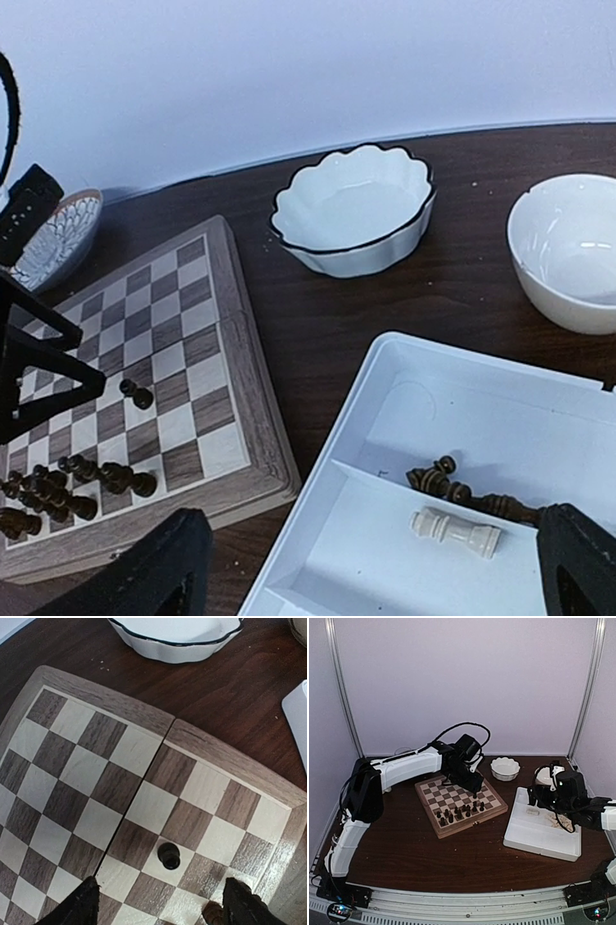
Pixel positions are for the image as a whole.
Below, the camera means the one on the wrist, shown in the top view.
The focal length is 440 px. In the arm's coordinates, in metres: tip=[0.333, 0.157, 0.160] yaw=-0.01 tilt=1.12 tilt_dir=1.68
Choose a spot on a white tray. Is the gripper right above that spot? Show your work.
White tray: pixel (375, 372)
Where the gripper would land: (442, 574)
Error right in the picture: about -0.027 m
Error up in the picture: about 0.116 m
Picture right, in the arm's axes = (cos(yaw), sin(yaw)) = (cos(-0.01), sin(-0.01)) = (1.000, -0.010)
Picture up, in the arm's axes = (-sin(yaw), cos(yaw)) = (0.010, 1.000)
Move = error right * picture right + error up * picture up = -0.027 * (1.000, -0.010) + 0.116 * (0.010, 1.000) = (-0.026, 0.116) m
New position = tip + move = (0.333, 0.157) + (-0.026, 0.116) = (0.307, 0.273) m
Distance to move = sqrt((-0.026)^2 + 0.116^2) = 0.119 m
Lined up (within 0.02 m)? 0.119 >= 0.02, so no
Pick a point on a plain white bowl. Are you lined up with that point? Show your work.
Plain white bowl: pixel (595, 250)
Where the gripper would land: (442, 574)
Error right in the picture: about 0.136 m
Error up in the picture: about 0.194 m
Picture right, in the arm's axes = (cos(yaw), sin(yaw)) = (cos(-0.01), sin(-0.01)) = (1.000, -0.010)
Picture up, in the arm's axes = (-sin(yaw), cos(yaw)) = (0.010, 1.000)
Move = error right * picture right + error up * picture up = 0.136 * (1.000, -0.010) + 0.194 * (0.010, 1.000) = (0.138, 0.193) m
New position = tip + move = (0.333, 0.157) + (0.138, 0.193) = (0.471, 0.350) m
Distance to move = sqrt(0.138^2 + 0.193^2) = 0.237 m
Lined up (within 0.02 m)? 0.237 >= 0.02, so no
